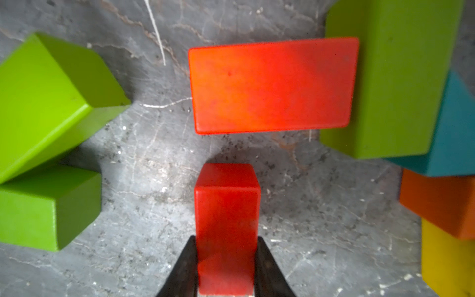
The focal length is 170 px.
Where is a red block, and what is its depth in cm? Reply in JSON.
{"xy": [226, 188], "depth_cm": 7.2}
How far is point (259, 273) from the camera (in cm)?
7.4
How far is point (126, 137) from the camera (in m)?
0.097
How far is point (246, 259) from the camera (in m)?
0.081
